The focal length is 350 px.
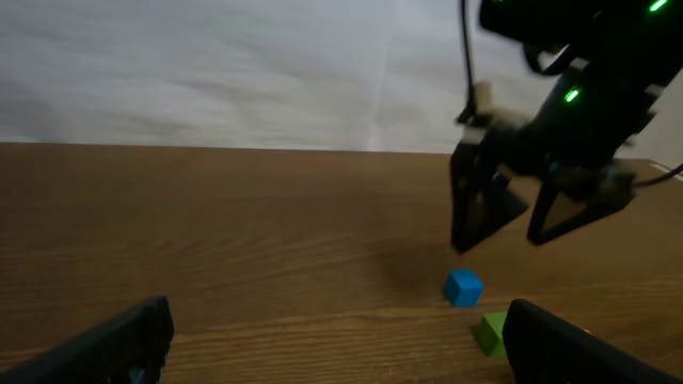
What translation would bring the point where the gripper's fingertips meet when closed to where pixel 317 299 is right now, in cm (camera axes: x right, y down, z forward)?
(-1.6, 6.9, 24.3)

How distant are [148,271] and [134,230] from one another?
75mm

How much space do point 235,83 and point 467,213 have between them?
44.4 centimetres

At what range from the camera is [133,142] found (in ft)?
1.90

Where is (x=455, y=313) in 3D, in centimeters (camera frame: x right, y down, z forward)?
(12.2, 12.1, 34.6)

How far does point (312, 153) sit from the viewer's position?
64.5 centimetres

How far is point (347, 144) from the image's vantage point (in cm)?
67.0

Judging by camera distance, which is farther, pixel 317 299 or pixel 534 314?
pixel 317 299

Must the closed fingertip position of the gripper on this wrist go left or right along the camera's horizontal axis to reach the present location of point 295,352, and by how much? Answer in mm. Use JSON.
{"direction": "left", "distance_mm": 32}

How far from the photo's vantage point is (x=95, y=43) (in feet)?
1.62

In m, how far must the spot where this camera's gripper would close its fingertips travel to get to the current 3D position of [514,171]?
0.21

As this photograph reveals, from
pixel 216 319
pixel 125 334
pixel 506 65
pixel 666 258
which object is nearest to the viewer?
pixel 125 334

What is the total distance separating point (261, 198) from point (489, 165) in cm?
31.6

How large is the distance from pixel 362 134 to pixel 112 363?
618mm

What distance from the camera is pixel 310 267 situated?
1.237ft

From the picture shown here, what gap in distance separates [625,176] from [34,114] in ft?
2.37

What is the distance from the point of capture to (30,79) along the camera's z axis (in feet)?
1.63

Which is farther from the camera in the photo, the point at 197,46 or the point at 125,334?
the point at 197,46

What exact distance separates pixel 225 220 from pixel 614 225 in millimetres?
601

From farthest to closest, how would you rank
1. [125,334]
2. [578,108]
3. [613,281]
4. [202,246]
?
[613,281] > [202,246] > [578,108] > [125,334]

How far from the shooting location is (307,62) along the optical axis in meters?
0.58

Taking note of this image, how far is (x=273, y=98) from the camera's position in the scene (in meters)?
0.59

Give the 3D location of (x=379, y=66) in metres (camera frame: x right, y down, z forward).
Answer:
(0.080, -0.222, 0.607)

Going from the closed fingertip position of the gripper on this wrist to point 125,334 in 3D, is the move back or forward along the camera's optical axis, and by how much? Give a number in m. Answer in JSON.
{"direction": "back", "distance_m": 0.017}

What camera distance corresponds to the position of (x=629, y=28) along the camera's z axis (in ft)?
0.65

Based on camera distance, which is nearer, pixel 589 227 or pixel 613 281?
pixel 613 281

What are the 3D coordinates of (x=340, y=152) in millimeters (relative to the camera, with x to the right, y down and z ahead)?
(14, -79, 668)
